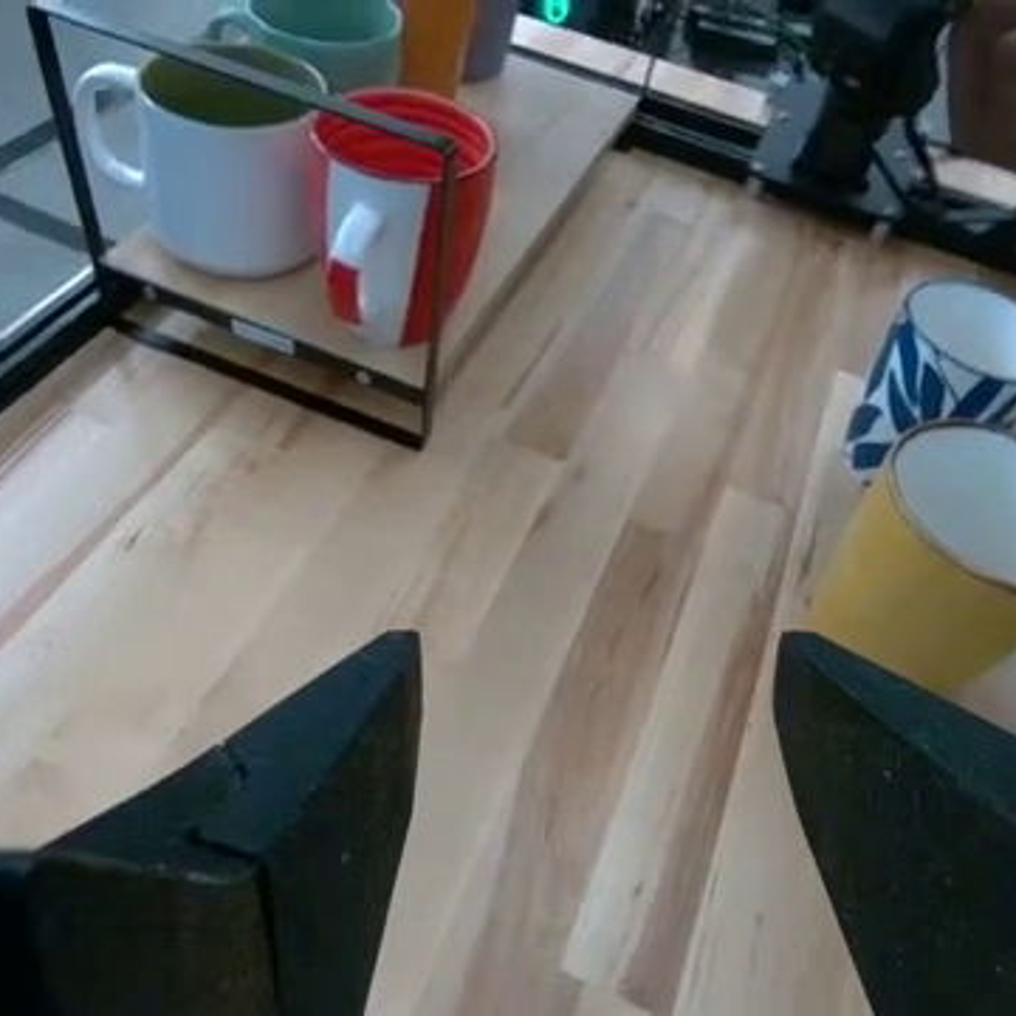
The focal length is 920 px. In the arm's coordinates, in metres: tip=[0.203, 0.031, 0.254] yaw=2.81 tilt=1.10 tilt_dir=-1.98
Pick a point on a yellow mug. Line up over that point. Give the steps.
Yellow mug: pixel (975, 554)
Where the gripper would land: below the picture
Error right in the picture ≈ 0.203 m
Error up in the picture ≈ 0.186 m
Picture right, in the arm's axes = (cos(yaw), sin(yaw)) = (cos(2.81), sin(2.81)) = (-0.946, 0.326)
Picture up, in the arm's axes = (-sin(yaw), cos(yaw)) = (-0.326, -0.946)
Move = error right × picture right + error up × picture up = 0.203 × (-0.946, 0.326) + 0.186 × (-0.326, -0.946) = (-0.253, -0.110) m
Goal = tip + move = (0.203, 0.031) + (-0.253, -0.110) = (-0.050, -0.079) m
Length of the move = √((-0.253)² + (-0.110)²) = 0.276 m
Lined up to begin with (within 0.02 m)? 0.276 ≥ 0.02, so no
